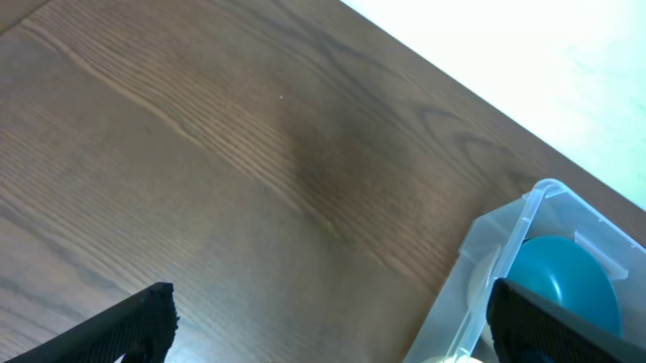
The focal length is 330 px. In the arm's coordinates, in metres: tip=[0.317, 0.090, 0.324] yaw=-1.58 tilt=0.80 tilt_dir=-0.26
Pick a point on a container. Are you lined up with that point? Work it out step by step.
Container: pixel (550, 212)
Going straight down, the gripper lands at: (255, 288)
Error right in the image ≈ 0.348 m
Error up in the image ≈ 0.093 m
Image right, in the arm's axes = (cos(yaw), sin(yaw)) = (cos(-1.58), sin(-1.58)) = (-0.009, -1.000)
Image up, in the arm's axes = (-sin(yaw), cos(yaw)) = (1.000, -0.009)
Move = error right × image right + error up × image up = 0.348 × (-0.009, -1.000) + 0.093 × (1.000, -0.009) = (0.090, -0.349) m
New position = tip + move = (0.317, 0.090) + (0.090, -0.349) = (0.407, -0.259) m
Distance to move = √(0.090² + (-0.349)²) = 0.360 m
Lined up (within 0.02 m)? 0.360 ≥ 0.02, so no
